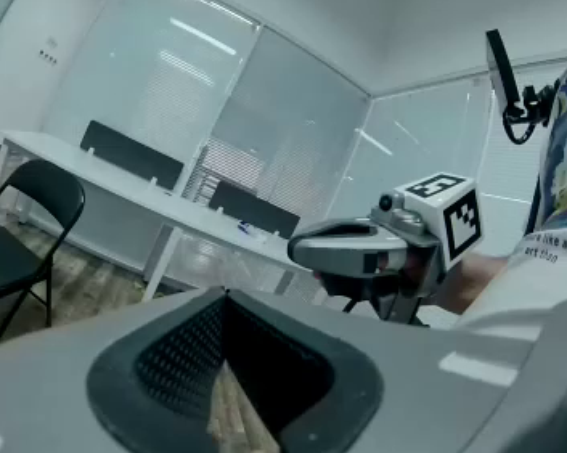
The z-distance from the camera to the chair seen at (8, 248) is 62 cm.
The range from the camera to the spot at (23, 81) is 148 cm.
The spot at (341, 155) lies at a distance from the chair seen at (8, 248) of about 243 cm.
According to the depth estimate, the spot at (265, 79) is 173 cm from the camera.
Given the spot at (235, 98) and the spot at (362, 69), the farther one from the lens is the spot at (362, 69).
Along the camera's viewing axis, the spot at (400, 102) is 187 cm out.
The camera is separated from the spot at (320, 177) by 219 cm.
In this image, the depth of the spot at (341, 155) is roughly 221 cm.
